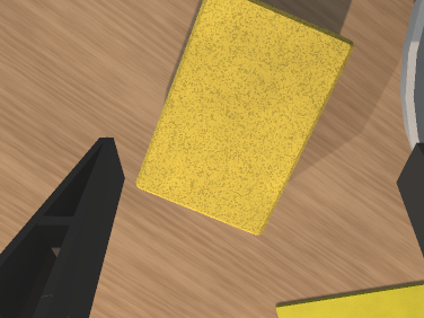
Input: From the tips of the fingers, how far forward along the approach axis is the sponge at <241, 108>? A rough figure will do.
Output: 6 cm
